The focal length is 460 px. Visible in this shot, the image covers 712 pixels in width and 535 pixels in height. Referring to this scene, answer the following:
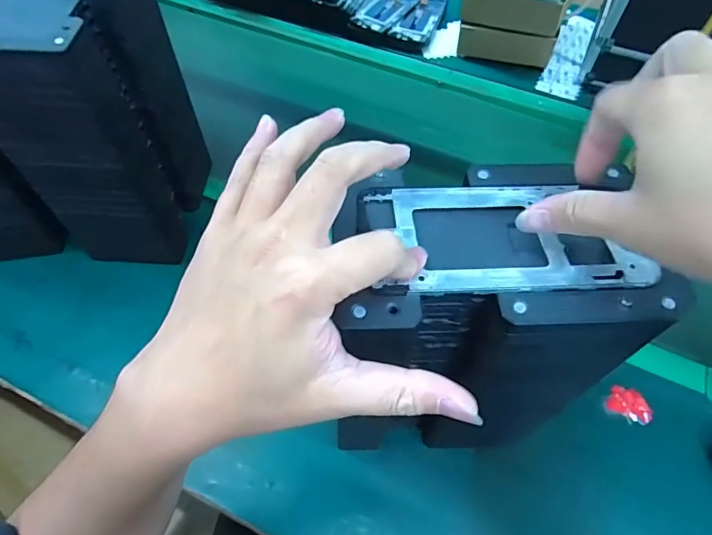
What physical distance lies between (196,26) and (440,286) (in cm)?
99.3

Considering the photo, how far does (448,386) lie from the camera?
0.186 m

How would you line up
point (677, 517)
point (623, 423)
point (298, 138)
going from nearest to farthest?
point (298, 138) < point (677, 517) < point (623, 423)

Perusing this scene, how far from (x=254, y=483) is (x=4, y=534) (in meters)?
0.205

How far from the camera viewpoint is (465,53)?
82.5 cm

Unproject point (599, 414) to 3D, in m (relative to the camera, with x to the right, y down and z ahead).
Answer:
(0.257, 0.155, 0.483)

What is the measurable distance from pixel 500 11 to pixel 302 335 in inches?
30.16

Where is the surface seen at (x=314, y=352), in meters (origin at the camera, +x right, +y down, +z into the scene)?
(-0.018, 0.036, 0.192)

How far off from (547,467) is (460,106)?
0.541m

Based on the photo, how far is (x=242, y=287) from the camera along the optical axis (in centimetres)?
19.2

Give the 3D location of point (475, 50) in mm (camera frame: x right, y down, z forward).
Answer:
(213, -388, 819)

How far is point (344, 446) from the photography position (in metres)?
0.447

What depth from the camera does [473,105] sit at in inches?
29.01

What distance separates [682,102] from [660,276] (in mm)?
102

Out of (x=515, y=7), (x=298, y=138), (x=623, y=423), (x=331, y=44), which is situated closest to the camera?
(x=298, y=138)

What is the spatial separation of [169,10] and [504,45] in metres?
0.698

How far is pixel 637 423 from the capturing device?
470 millimetres

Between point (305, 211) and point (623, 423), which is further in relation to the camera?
point (623, 423)

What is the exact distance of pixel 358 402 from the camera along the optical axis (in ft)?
0.635

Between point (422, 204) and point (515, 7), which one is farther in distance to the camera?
point (515, 7)

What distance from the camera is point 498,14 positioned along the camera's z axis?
2.481 ft

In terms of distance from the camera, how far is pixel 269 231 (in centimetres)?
19.6

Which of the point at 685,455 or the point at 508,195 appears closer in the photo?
the point at 508,195
